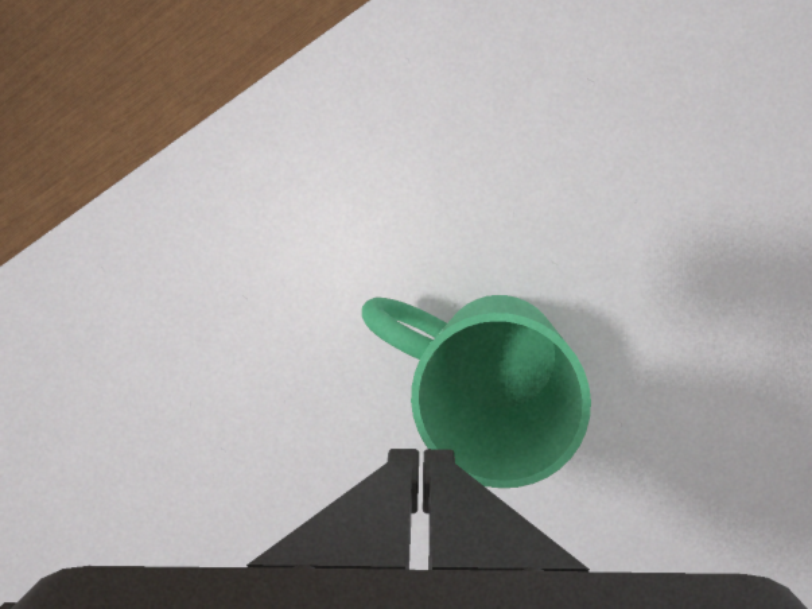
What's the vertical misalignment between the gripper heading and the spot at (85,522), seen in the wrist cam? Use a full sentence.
To line the gripper up with the spot at (85,522) in its own frame, it must move 0.142 m down.
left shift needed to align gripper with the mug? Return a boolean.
false
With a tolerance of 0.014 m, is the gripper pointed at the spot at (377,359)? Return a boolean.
false
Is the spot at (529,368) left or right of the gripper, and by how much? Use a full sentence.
Taken left-right from the claw, the spot at (529,368) is located 0.058 m right.
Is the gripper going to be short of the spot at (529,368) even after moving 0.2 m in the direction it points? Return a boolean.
false
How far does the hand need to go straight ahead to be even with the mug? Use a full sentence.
Depth-wise, along the approach, the mug lies in front of the fingers by 0.120 m.
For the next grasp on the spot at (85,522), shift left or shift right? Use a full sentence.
For alignment with the spot at (85,522), the direction of travel is left.
